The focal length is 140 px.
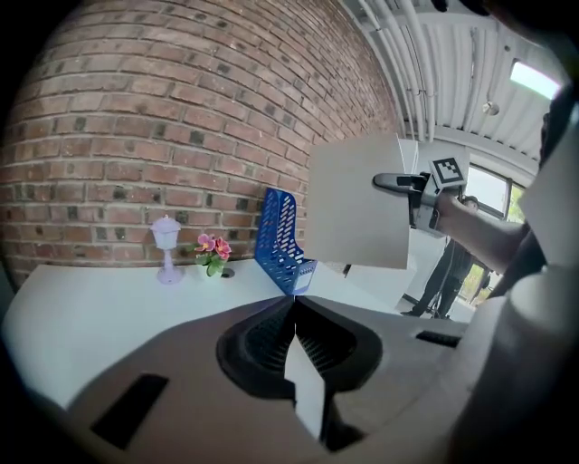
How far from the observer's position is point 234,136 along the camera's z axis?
35.6cm

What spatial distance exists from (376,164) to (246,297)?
0.480 m

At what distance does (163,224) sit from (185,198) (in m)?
0.111

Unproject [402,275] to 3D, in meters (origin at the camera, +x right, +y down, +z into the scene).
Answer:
(1.024, 0.420, 1.015)

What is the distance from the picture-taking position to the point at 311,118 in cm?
49.4

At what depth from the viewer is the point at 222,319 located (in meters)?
0.063

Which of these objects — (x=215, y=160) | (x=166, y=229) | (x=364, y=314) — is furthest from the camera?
(x=215, y=160)

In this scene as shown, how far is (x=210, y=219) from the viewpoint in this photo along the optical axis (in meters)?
0.408

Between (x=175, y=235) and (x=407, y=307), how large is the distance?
273.5 centimetres

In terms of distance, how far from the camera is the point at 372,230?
0.871 ft

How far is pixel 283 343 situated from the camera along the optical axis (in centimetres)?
8.1

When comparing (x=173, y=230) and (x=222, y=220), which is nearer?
(x=173, y=230)

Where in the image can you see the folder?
(357, 204)

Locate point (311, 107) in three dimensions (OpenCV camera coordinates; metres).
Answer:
(0.091, -0.531, 0.469)

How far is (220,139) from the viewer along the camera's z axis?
333mm

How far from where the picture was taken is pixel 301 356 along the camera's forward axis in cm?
23.3

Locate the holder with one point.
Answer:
(281,245)

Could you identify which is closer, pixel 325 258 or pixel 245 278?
pixel 325 258

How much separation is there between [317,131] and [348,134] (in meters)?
0.289
